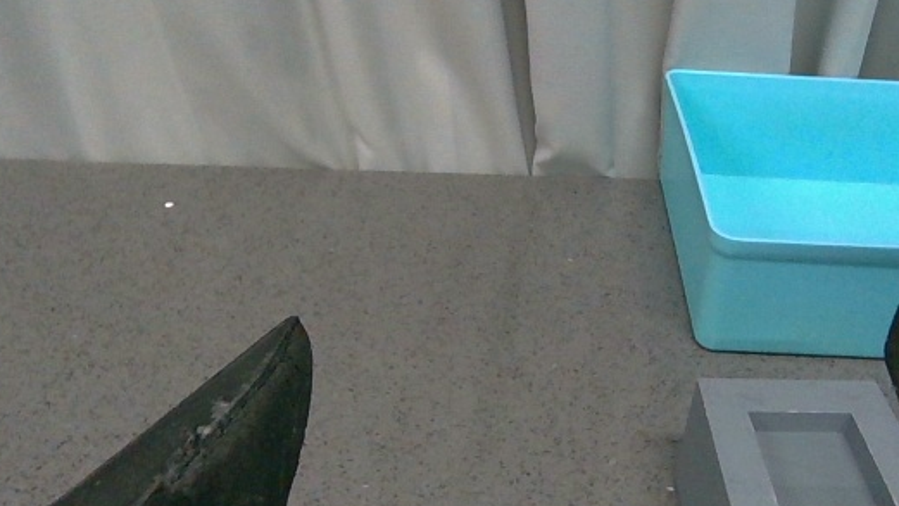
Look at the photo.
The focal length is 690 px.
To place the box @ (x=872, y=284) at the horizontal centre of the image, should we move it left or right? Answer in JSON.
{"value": "left"}
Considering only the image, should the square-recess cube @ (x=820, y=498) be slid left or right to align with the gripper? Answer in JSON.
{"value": "left"}
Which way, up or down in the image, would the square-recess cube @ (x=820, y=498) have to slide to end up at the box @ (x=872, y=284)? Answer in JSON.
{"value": "up"}
